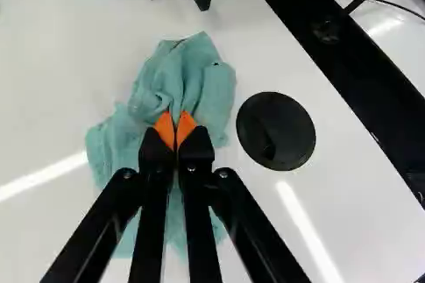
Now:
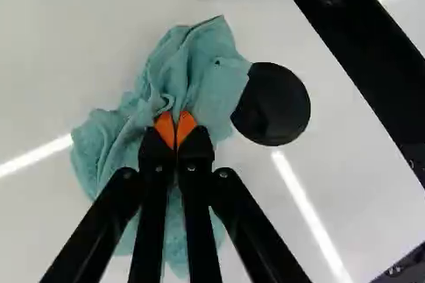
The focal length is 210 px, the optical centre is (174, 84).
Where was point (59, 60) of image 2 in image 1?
[82, 85]
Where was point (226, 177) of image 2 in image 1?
on the gripper
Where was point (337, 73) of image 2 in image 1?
[338, 103]
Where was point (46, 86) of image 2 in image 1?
[69, 108]
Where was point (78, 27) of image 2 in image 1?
[101, 56]
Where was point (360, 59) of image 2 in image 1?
[358, 90]
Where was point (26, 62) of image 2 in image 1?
[53, 86]
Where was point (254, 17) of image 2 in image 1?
[259, 51]
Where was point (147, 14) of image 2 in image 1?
hidden
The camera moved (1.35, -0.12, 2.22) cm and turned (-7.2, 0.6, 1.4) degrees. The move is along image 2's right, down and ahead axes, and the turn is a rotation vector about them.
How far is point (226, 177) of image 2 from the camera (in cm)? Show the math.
In image 1: it moves with the camera, so can't triangulate
Estimated depth ≈ 12.1 cm
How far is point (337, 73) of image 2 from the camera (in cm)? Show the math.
In image 1: (338, 103)
Lens distortion: small
Corrected for the turn = (338, 103) rotated by (7.2, -0.6, -1.4) degrees = (334, 73)
Shift in x = 334 − 337 = -3 px, too small to triangulate
Estimated depth ≈ 23.5 cm
